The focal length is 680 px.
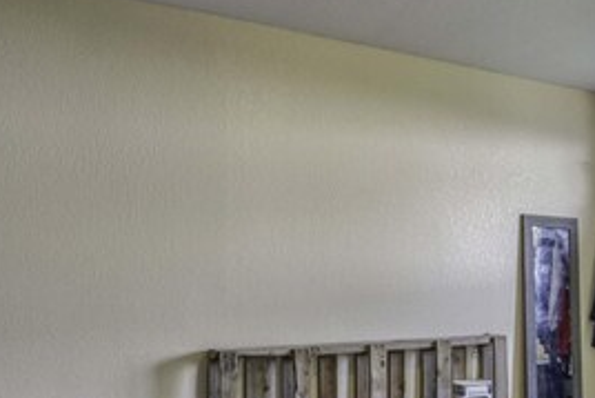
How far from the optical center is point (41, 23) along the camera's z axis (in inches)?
110

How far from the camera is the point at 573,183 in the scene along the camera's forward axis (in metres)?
3.93

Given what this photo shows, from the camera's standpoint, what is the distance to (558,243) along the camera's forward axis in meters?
3.83

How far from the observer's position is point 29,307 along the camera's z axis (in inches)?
104

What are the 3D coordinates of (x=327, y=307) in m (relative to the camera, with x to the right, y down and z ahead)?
(0.14, 0.52, 3.14)

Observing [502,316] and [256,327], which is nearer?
[256,327]

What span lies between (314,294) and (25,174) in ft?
4.22

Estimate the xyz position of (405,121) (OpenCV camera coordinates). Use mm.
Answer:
(548, -378, 3448)

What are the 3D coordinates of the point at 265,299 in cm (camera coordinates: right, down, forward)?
(-14, 45, 302)

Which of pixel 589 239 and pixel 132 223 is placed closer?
pixel 132 223

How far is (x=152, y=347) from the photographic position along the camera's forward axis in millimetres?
2791

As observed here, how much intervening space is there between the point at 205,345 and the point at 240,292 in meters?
0.28

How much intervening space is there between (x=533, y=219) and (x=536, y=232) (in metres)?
0.08

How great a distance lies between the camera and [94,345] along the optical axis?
270 centimetres

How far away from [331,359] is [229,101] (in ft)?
4.05

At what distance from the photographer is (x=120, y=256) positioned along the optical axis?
2.80 m

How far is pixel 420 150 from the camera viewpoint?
3470mm

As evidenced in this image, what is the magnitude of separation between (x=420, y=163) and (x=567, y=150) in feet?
3.52

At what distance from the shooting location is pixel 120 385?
272 centimetres

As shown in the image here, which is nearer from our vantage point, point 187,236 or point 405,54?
point 187,236

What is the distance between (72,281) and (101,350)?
0.96 ft
